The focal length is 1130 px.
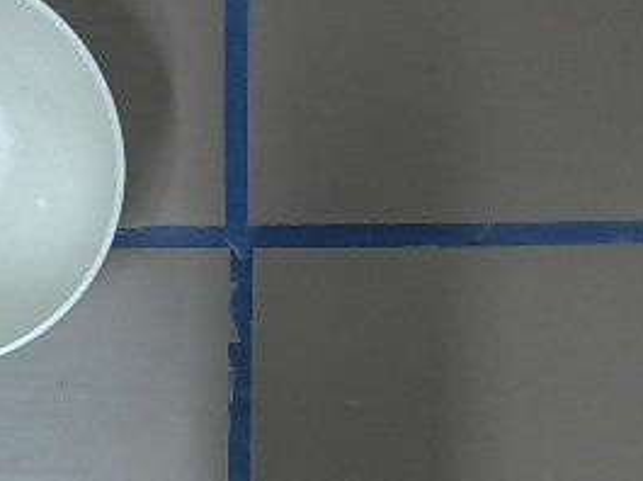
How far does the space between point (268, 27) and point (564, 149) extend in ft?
0.446

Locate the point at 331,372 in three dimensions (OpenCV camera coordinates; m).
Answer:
(0.004, 0.058, 0.499)

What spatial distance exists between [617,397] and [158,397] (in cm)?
20.2

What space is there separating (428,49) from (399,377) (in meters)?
0.141

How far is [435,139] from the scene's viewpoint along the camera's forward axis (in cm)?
49.4

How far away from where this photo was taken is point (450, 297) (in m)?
0.502

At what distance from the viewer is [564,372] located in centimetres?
51.2

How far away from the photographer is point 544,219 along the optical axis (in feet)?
1.653

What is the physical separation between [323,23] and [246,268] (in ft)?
0.355

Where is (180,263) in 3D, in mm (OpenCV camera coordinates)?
(-61, 10, 486)

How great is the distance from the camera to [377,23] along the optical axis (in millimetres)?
486

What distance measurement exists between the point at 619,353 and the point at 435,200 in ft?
0.349

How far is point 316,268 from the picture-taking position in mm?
493

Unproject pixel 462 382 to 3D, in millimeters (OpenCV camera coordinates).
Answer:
(61, 63, 506)

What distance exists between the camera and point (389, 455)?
0.506m

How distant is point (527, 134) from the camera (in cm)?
49.9

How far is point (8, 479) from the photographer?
1.590ft

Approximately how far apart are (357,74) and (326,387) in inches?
5.34

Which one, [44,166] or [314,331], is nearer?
[44,166]
